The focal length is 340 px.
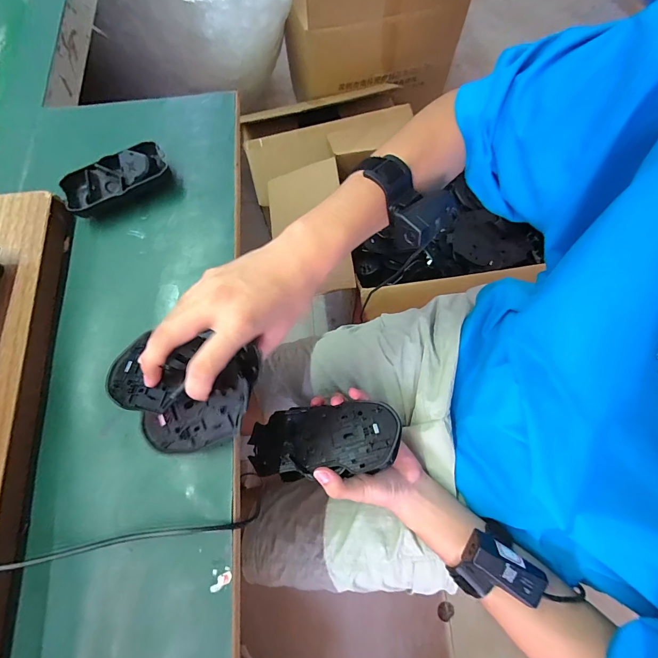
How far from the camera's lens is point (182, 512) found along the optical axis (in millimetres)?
297

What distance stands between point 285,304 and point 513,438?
281 mm

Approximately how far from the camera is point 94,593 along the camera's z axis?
0.913ft

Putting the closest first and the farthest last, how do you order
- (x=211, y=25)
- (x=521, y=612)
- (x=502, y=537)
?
(x=521, y=612) < (x=502, y=537) < (x=211, y=25)

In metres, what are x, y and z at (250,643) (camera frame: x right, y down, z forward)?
(-0.199, 0.804, 0.877)

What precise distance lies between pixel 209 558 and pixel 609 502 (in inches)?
13.23

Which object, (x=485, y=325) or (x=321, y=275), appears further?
(x=485, y=325)

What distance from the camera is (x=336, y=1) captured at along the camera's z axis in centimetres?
87.3

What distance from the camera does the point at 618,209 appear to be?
25.0 cm

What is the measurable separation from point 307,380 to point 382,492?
0.168 meters

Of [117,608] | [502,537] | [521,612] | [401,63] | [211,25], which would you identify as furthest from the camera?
[401,63]

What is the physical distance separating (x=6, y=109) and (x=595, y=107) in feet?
2.061

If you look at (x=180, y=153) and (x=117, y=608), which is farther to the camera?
(x=180, y=153)

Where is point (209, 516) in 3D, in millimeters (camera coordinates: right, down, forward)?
(-104, 162, 296)

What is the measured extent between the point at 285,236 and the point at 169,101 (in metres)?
0.281

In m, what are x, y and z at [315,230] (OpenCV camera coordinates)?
(-0.011, -0.086, 0.297)

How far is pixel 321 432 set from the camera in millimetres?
368

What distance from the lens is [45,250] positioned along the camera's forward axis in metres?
0.346

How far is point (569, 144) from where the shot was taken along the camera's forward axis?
27.5cm

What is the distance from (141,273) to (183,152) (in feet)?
0.509

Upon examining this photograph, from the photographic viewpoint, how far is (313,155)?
0.979 m

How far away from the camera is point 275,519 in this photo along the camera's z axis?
441 mm
